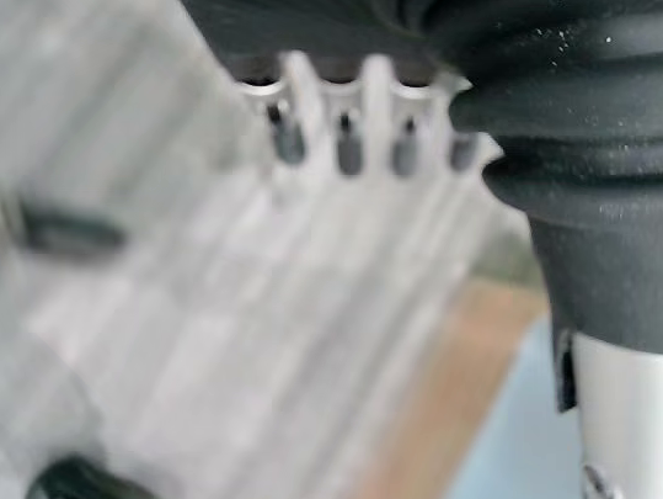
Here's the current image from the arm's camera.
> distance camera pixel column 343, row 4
around 74 millimetres
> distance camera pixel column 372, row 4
around 71 millimetres
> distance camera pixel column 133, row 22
around 496 millimetres
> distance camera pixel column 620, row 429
around 78 millimetres
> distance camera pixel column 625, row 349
around 67 millimetres
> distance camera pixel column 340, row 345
around 622 millimetres
